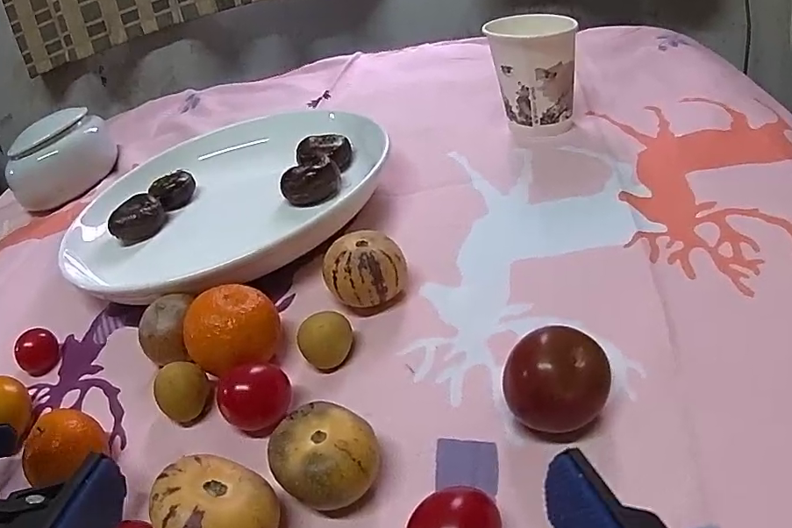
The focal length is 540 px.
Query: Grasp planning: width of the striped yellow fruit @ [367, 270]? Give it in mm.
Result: 41
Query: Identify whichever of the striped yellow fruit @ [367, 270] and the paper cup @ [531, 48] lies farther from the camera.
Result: paper cup
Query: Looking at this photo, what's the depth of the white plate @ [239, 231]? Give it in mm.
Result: 368
